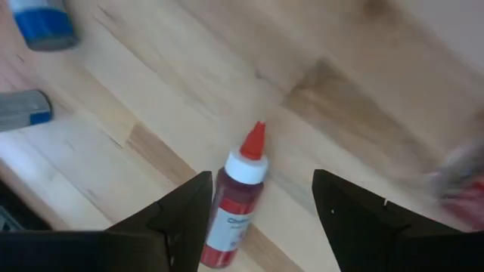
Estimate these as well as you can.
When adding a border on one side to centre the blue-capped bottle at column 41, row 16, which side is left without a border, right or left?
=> right
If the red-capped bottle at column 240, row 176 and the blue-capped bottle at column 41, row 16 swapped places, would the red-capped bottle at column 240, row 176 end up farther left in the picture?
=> yes
